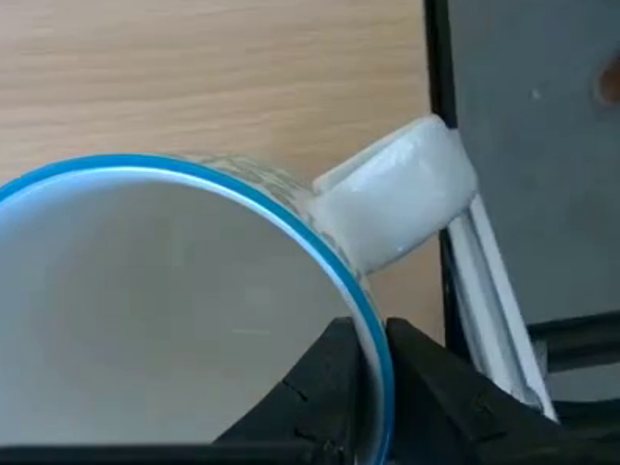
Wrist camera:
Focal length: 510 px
Point to the handle. (Use unknown if it's out of view.)
[399, 200]

So how far away from us is the spot at [427, 167] in this picture, in mm? Leave out the unit.
101

Report the depth value at the blue-rimmed white mug at pixel [133, 325]. I need it in mm. Leave out the unit. (Use unknown if it's out of view.)
127

